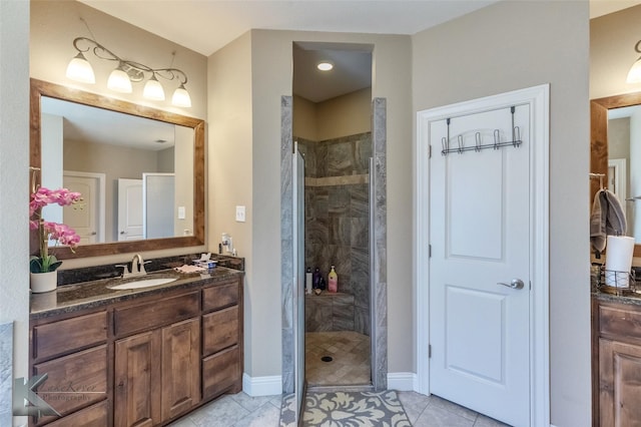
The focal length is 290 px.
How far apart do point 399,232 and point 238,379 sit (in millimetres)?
1683

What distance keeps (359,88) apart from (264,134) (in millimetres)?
1638

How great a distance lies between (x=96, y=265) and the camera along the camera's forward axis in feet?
6.61

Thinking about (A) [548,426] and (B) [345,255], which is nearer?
(A) [548,426]

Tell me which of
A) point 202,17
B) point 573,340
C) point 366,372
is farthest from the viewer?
point 366,372

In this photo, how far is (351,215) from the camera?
136 inches

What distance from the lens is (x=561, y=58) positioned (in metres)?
1.74

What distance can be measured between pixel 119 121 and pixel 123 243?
90cm

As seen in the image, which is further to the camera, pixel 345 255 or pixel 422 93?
pixel 345 255

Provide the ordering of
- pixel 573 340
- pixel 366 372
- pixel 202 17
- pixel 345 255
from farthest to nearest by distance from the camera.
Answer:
1. pixel 345 255
2. pixel 366 372
3. pixel 202 17
4. pixel 573 340

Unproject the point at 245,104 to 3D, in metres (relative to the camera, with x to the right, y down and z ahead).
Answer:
(-0.59, -0.85, 2.29)

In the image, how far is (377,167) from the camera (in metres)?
2.28

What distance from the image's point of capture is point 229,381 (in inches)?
86.5

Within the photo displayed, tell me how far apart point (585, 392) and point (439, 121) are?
6.21 feet

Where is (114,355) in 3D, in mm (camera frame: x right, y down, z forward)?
(-1152, 793, 1637)

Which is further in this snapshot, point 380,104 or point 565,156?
point 380,104

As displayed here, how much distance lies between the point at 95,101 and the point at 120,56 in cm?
41

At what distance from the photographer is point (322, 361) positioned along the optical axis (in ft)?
9.02

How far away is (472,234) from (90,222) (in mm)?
2643

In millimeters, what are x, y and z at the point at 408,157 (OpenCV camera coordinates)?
(685, -435, 2287)

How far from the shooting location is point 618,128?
6.45 feet

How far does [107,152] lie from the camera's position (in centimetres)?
210

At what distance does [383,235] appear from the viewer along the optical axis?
227 centimetres
